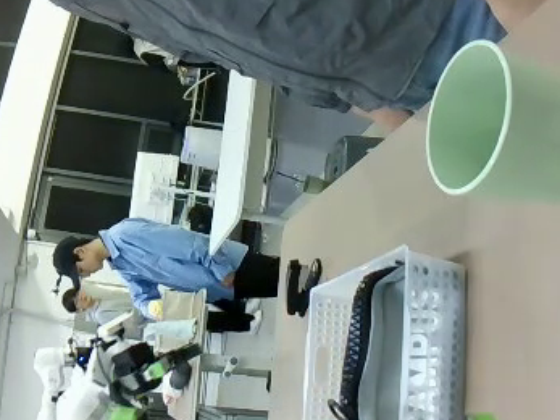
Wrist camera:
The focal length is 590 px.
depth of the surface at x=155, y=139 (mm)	5424
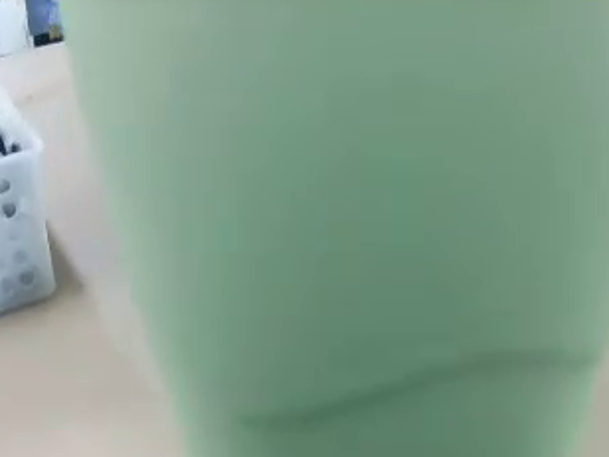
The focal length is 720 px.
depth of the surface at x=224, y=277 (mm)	72
